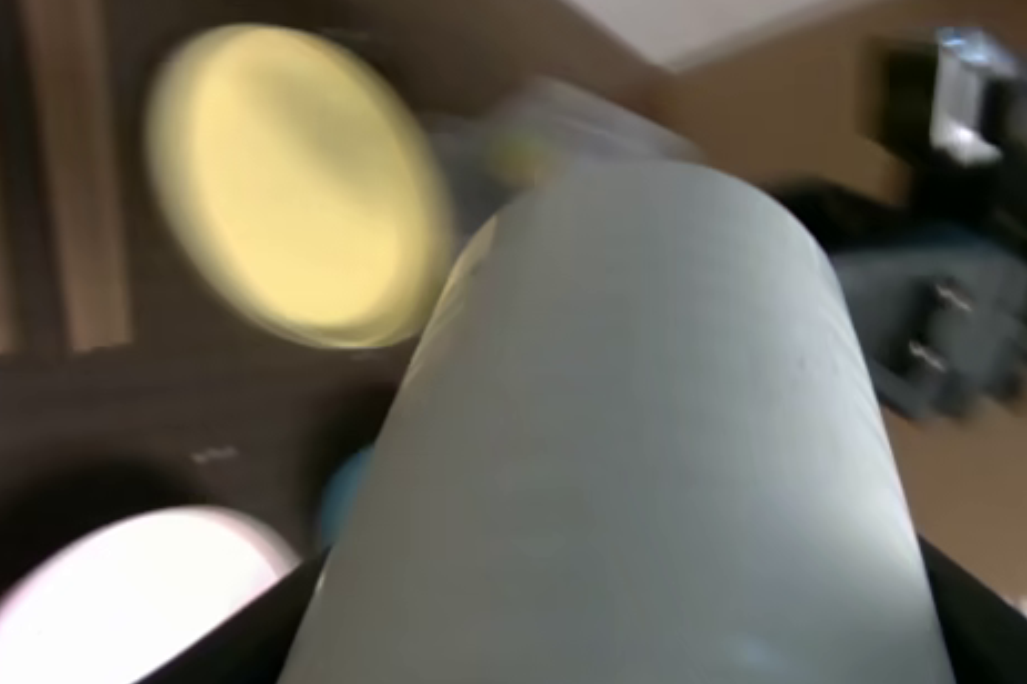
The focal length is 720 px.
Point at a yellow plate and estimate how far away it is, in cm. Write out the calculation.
Location: (298, 185)
Opposite edges: (197, 39), (405, 337)
Span in the image = sqrt((405 - 197)^2 + (337 - 39)^2) = 363 px
True span ≈ 19.6 cm
Depth = focal length * true span / span in the image = 720 * 19.6 / 363 = 38.9 cm
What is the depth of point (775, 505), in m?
0.070
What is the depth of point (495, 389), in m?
0.080
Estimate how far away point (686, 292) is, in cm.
8.9
